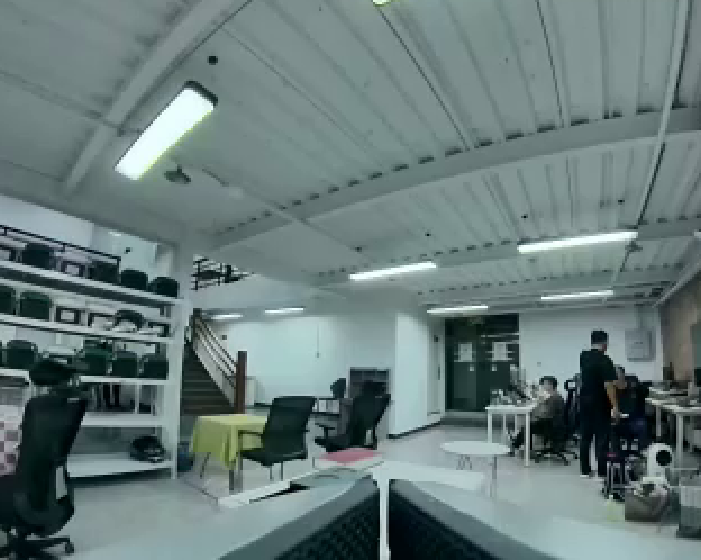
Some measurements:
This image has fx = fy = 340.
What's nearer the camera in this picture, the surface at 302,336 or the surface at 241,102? surface at 241,102
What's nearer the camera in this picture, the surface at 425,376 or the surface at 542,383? surface at 542,383
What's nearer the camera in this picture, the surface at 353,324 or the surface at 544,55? surface at 544,55
